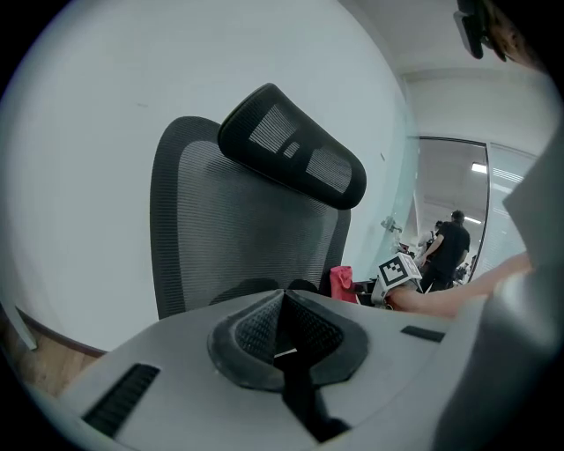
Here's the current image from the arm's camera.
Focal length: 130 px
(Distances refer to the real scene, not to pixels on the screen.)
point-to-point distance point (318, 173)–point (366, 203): 21.5 inches
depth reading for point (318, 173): 10.7 inches
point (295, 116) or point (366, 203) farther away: point (366, 203)
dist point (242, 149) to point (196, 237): 6.1 inches
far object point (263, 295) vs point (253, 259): point (253, 259)
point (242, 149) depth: 7.0 inches
